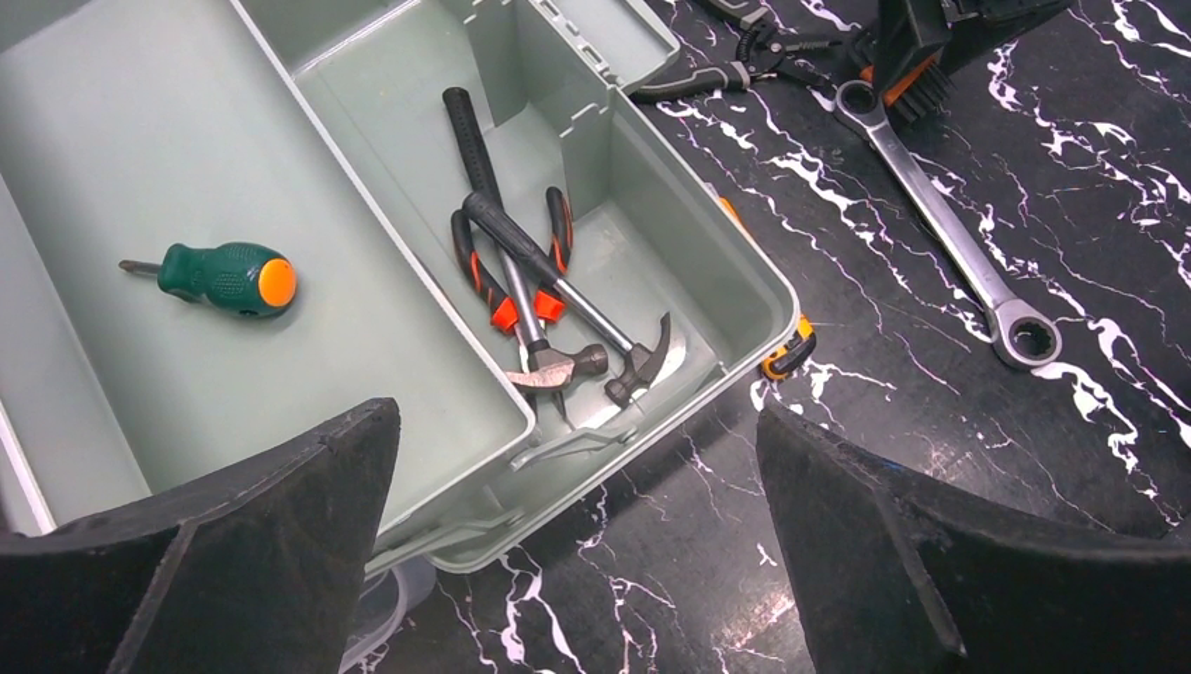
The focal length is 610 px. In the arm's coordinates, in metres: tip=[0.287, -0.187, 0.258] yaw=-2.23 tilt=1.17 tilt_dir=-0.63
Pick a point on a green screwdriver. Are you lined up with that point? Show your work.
Green screwdriver: at (226, 275)
Where the gripper would land if it went straight down: (598, 466)
Gap right in the image ≈ -0.163 m
Gap up in the image ≈ 0.080 m
Image right, in the arm's axes = (cos(yaw), sin(yaw)) = (cos(-2.23), sin(-2.23)) = (-0.612, -0.790)
Image up, in the arm's axes = (-sin(yaw), cos(yaw)) = (0.790, -0.612)
Move = gap right × image right + gap up × image up = -0.163 × (-0.612, -0.790) + 0.080 × (0.790, -0.612) = (0.163, 0.080) m
New position = tip + move = (0.287, -0.187) + (0.163, 0.080) = (0.450, -0.107) m
Length of the move = √(0.163² + 0.080²) = 0.182 m
Lined up (within 0.02 m)? 0.182 ≥ 0.02, so no
